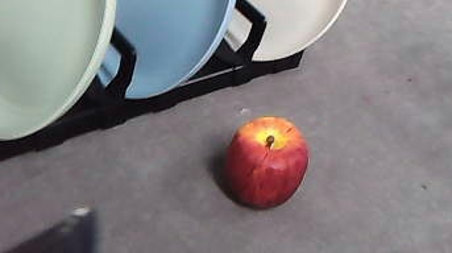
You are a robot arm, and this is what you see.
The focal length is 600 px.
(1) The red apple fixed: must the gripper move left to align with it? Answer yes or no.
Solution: yes
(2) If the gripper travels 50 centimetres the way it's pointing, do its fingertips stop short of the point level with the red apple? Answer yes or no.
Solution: no
